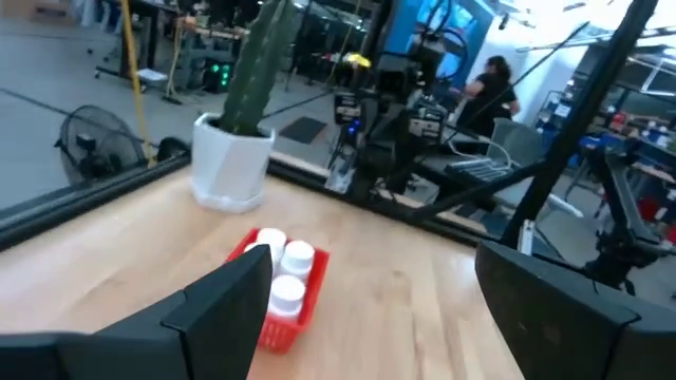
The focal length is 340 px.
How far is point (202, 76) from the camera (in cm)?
483.2
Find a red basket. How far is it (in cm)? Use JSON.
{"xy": [280, 331], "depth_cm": 35.3}
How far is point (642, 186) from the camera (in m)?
4.188
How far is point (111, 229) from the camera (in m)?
0.466
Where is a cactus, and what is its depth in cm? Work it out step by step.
Location: (268, 38)
Edges: (238, 59), (276, 71)
Size in the image = sqrt((276 - 238)**2 + (71 - 59)**2) = 40 px
True size ~ 6.1 cm
Depth = focal length * true size / size in the image = 340 * 6.1 / 40 = 51.9 cm
